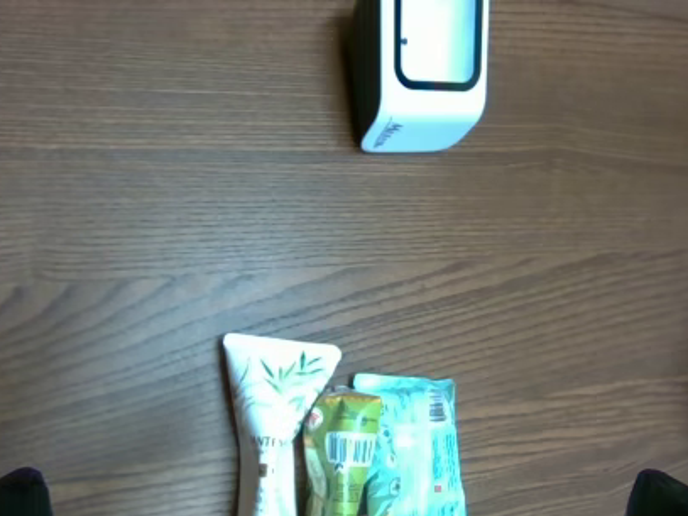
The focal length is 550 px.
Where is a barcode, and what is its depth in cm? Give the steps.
Pixel: (350, 447)
Edges: (326, 447), (373, 450)
Span in the image = sqrt((373 - 326)**2 + (450 - 447)**2) = 47 px
Actual span ~ 3.0 cm
Distance from the camera = focal length * actual span / span in the image = 550 * 3.0 / 47 = 35.1 cm
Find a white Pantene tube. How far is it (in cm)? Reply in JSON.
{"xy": [279, 369], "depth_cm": 36.5}
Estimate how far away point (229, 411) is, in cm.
37.7
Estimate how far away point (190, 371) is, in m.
0.370
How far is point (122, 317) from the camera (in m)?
0.360
